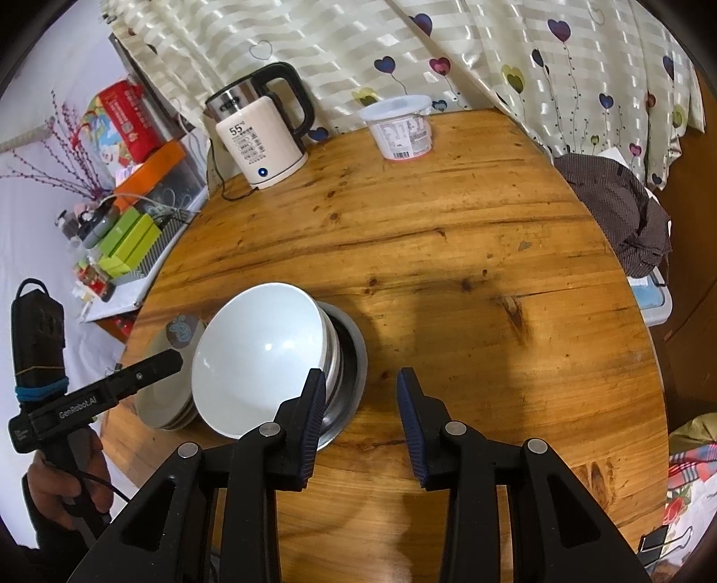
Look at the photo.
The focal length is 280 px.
When point x=311, y=280 and the metal dish @ x=352, y=358 are compared by distance to the camera, the closer is the metal dish @ x=352, y=358.
When point x=200, y=374 and point x=164, y=156 are compared by distance to the camera, the closer is point x=200, y=374.
When point x=387, y=77 and point x=374, y=332 are compared by distance to the camera, the closer is point x=374, y=332.
The estimated depth of point x=539, y=263 from the camera is 21.5 cm.
The range from the camera to point x=580, y=277 is 19.0 cm.
The actual distance between the metal dish @ x=352, y=358 and point x=539, y=263 is close to 19.0 cm.
